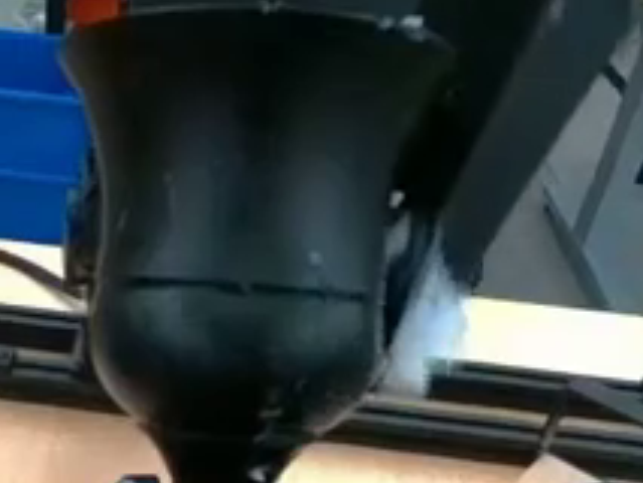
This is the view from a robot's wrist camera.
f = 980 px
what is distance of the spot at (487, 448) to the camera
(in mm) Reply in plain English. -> In this image, the depth of the spot at (487, 448) is roughly 608 mm.
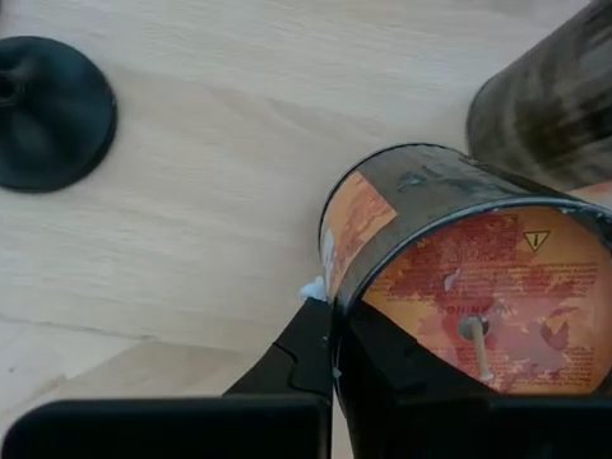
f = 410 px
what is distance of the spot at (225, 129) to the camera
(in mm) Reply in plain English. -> In this image, the depth of the spot at (225, 129) is roughly 190 mm.
